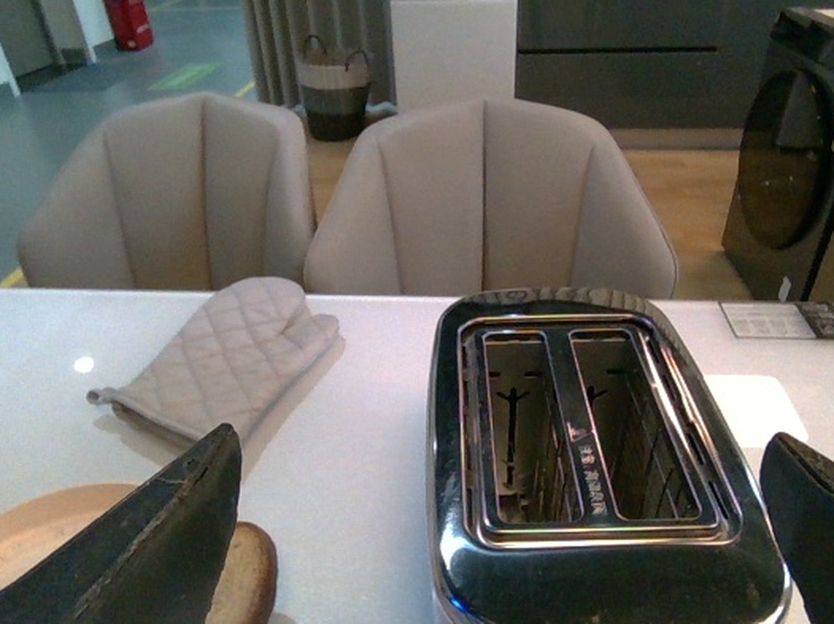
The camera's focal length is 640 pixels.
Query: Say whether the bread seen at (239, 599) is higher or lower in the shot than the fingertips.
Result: Lower
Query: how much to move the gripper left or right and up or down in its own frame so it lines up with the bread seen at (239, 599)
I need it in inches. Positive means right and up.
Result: -5.2, -10.5
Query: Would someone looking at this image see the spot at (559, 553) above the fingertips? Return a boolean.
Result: False
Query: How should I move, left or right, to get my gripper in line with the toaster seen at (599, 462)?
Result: right
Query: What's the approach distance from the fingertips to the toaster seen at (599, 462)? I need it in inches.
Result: 5.9
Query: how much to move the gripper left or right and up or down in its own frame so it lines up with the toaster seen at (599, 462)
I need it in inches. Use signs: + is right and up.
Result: 2.5, -5.8
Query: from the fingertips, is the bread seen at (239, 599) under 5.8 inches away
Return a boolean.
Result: False
